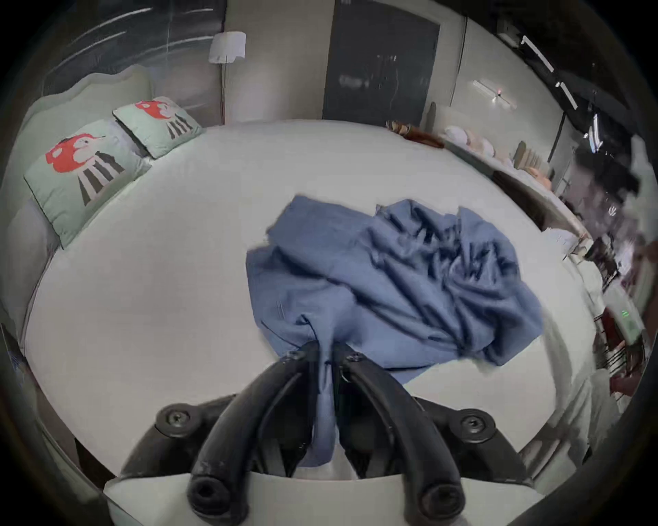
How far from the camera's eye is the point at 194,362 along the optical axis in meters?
0.127

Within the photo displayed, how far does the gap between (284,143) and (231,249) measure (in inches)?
19.27

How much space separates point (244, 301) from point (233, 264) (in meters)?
0.052

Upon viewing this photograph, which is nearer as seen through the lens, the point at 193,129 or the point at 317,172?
the point at 317,172

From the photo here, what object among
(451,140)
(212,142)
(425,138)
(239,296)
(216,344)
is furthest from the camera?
(451,140)

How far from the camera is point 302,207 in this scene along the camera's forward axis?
27.8 centimetres

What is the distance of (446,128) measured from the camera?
203.2 cm

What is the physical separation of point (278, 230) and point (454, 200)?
405 millimetres

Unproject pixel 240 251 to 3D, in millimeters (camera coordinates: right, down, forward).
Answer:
(-105, -14, 215)

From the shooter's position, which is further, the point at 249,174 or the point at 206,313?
the point at 249,174

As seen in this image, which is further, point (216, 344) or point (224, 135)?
point (224, 135)

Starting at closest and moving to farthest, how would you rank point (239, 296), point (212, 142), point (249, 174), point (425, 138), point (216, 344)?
point (216, 344) < point (239, 296) < point (249, 174) < point (212, 142) < point (425, 138)

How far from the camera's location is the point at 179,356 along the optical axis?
12.7 cm

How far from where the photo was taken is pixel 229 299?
0.567 feet

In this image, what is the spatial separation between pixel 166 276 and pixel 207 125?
2.414 metres

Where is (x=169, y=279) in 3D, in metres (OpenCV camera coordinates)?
(-0.186, 0.020, 0.177)

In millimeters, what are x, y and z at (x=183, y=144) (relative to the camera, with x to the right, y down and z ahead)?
(-682, -551, 627)

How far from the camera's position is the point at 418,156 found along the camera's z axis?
2.040 ft

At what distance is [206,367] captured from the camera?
12.7cm

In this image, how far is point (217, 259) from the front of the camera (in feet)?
0.669

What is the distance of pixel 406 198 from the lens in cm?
35.1

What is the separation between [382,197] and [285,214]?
0.605ft

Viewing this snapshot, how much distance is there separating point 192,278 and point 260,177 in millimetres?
257
